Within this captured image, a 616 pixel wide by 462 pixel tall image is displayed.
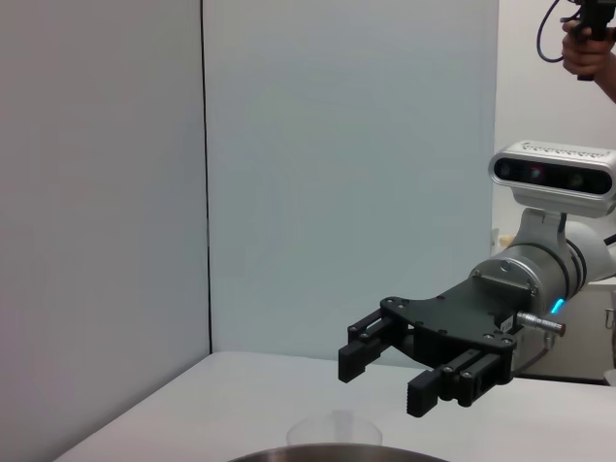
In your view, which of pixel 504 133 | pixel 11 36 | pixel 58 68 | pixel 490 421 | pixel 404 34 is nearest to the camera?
pixel 11 36

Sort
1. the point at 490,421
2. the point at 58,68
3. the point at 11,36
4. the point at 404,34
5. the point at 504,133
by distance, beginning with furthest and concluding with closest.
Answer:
1. the point at 504,133
2. the point at 404,34
3. the point at 490,421
4. the point at 58,68
5. the point at 11,36

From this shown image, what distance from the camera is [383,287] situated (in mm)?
834

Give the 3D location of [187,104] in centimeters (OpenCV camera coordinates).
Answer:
(-16.5, -17.4, 81.4)

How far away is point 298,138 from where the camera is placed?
32.94 inches

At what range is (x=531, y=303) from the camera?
381 millimetres

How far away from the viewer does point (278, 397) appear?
0.719 m

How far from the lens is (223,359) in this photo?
86.6 cm

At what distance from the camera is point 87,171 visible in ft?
2.027

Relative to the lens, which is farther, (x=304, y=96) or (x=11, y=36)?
(x=304, y=96)

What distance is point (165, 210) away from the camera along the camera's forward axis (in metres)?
0.765

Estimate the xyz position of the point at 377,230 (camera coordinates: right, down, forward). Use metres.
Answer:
(0.098, -0.001, 0.826)

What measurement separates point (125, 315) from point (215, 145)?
0.297m

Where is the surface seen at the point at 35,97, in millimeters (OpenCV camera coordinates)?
(-250, -123, 545)

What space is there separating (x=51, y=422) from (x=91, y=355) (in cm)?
7.9

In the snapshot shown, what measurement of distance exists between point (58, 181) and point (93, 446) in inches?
10.49

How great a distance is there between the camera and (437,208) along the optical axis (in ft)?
2.636

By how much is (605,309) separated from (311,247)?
6.092ft

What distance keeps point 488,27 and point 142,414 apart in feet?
2.077

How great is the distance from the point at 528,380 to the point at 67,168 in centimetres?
60.6

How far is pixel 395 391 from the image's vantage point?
2.408 ft

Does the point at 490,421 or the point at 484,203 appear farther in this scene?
the point at 484,203

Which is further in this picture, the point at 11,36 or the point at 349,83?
the point at 349,83
